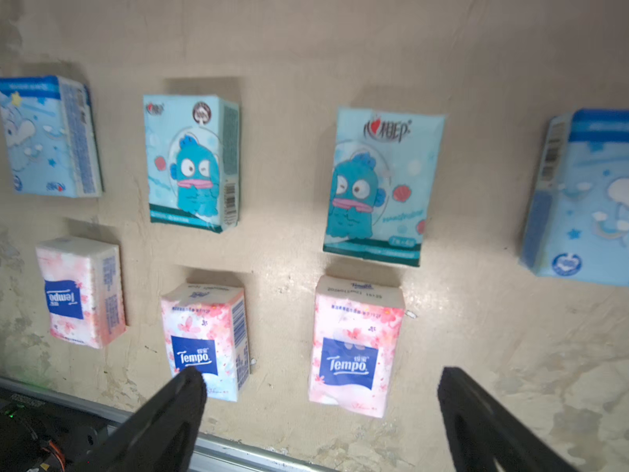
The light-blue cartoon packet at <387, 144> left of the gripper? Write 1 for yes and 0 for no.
0
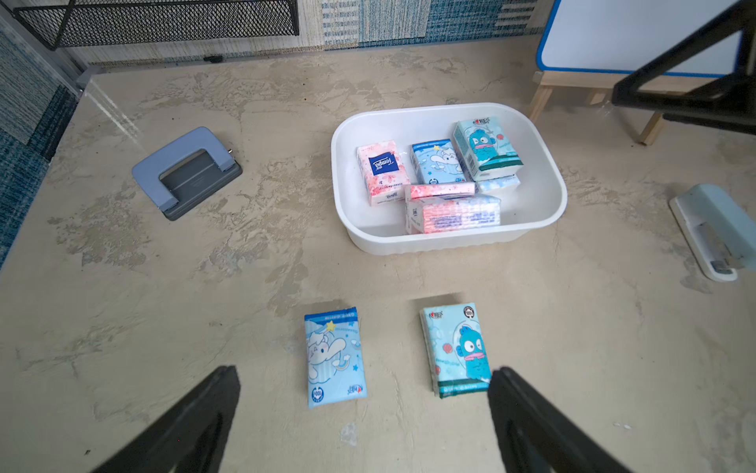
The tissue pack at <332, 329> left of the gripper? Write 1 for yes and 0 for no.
1
